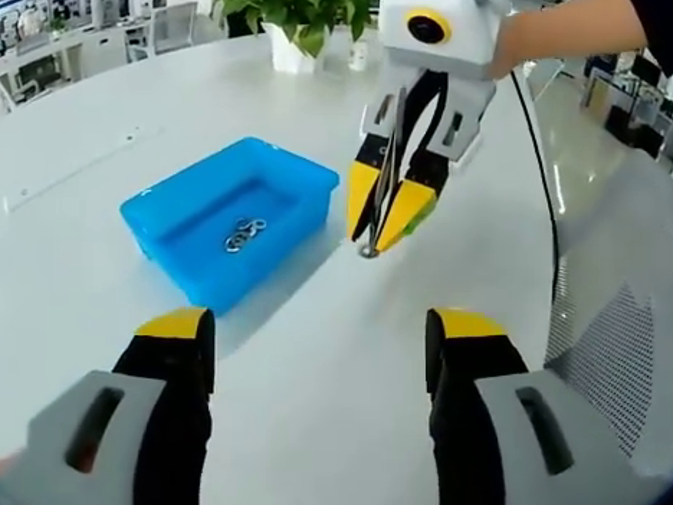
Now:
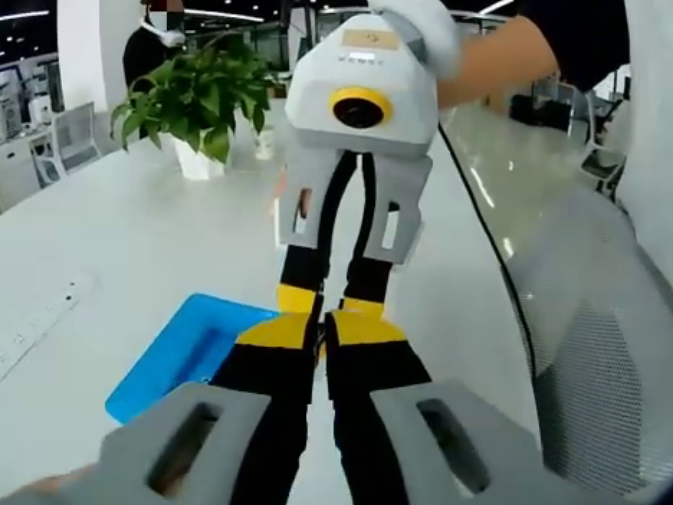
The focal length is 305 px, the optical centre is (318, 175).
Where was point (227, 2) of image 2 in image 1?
out of view
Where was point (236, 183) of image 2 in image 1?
[324, 82]
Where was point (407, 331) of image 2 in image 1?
[443, 237]
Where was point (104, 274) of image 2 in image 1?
[171, 125]
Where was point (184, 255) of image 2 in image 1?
[253, 122]
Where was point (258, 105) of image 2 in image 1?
[358, 14]
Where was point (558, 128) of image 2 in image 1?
[647, 152]
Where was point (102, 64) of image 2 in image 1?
out of view
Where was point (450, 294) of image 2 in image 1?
[496, 223]
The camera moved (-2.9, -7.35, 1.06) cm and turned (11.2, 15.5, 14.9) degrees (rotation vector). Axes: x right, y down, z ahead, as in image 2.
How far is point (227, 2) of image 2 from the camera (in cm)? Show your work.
Match in image 1: out of view, so can't triangulate
Estimated depth ~ 468.4 cm
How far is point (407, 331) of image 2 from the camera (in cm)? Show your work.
Match in image 1: (443, 237)
Lens distortion: too large to triangulate
Estimated depth ~ 29.1 cm
